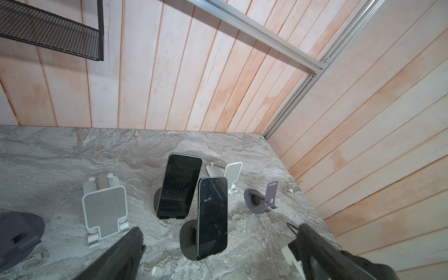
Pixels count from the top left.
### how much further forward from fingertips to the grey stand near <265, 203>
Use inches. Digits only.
11

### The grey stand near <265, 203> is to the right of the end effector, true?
yes

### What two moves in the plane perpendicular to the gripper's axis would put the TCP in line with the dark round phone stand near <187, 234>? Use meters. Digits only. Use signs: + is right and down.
[-0.07, 0.26]

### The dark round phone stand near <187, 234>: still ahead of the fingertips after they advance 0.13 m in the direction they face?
yes

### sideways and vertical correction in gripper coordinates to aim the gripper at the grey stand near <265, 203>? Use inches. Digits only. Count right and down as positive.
[6, 11]

